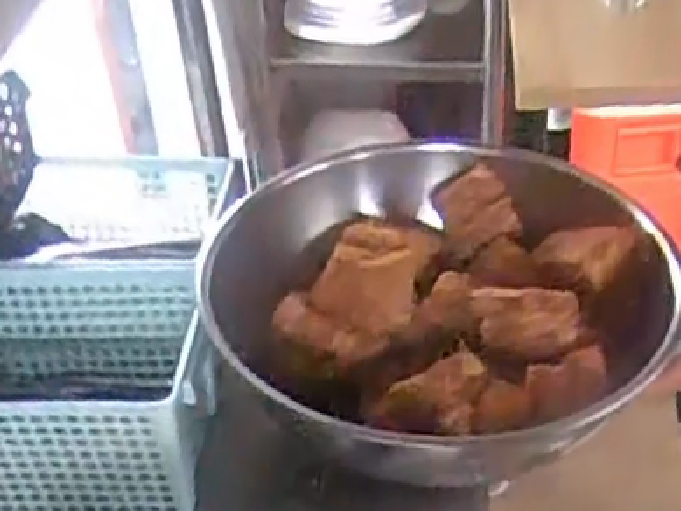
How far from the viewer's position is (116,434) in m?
0.64

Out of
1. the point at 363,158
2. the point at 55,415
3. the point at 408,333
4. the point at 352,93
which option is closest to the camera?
the point at 55,415

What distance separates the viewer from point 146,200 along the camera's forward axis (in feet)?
2.75

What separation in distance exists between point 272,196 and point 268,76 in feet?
3.56

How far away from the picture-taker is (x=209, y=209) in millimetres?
845

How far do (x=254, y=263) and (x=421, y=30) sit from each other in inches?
40.70

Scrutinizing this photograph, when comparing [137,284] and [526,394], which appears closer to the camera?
[526,394]

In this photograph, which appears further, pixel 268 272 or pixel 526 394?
pixel 268 272

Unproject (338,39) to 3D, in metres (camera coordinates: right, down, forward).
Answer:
(-0.001, -0.365, 1.829)

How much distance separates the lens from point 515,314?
0.68 meters

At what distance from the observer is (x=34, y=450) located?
650 millimetres

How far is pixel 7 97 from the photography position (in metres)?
0.75

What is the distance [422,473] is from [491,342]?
0.11 metres

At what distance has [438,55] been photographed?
1.83m

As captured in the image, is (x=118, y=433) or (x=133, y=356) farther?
(x=133, y=356)

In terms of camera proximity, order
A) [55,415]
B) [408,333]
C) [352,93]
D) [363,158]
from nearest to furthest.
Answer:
[55,415] < [408,333] < [363,158] < [352,93]

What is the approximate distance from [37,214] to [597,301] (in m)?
0.45

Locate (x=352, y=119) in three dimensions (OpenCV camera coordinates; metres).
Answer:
(0.024, -0.250, 1.987)

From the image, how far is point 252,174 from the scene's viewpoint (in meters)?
1.94

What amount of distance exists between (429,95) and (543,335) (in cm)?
130.1

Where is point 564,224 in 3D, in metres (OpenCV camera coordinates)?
(0.161, -0.022, 0.759)

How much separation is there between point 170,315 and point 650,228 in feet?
1.08

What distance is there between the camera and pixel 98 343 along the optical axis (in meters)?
0.74
